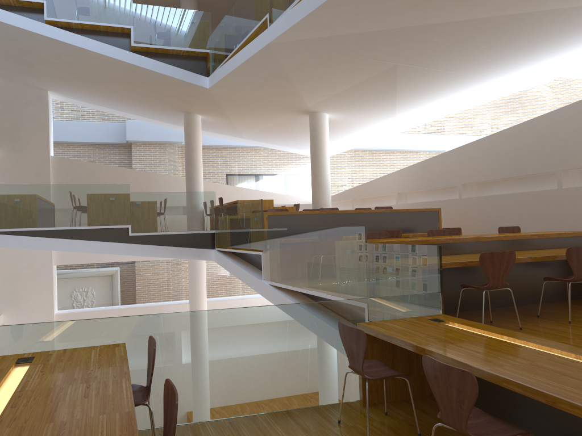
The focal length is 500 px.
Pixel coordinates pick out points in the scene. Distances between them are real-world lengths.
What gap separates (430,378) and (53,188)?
828 cm

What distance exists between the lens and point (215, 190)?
570 inches

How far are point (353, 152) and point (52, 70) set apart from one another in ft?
24.7

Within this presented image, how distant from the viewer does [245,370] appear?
3.58 meters

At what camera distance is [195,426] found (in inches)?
135

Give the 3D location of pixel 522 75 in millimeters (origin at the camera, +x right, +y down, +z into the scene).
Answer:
(3667, -2260, 8000)

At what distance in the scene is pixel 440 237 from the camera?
569cm

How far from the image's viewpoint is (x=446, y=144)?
9893mm

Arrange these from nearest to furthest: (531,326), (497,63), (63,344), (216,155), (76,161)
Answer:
(63,344)
(531,326)
(497,63)
(76,161)
(216,155)

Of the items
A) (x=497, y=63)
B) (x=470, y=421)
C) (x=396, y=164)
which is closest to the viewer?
(x=470, y=421)

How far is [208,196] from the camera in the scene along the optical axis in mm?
9905

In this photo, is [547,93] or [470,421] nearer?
[470,421]

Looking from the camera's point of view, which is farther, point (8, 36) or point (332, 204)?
point (332, 204)

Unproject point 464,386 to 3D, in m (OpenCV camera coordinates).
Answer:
(0.75, 0.73, 2.18)

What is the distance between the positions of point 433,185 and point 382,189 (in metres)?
1.99

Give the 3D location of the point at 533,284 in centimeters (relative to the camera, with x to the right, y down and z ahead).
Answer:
(273, 75, 567)

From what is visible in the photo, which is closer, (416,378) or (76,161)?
(416,378)

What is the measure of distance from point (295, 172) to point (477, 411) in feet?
43.6

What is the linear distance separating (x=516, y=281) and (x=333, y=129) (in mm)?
7619

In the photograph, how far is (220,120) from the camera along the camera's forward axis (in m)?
12.8

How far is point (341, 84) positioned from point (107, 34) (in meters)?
4.62

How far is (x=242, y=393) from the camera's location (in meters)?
3.57

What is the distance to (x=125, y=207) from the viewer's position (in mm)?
9375
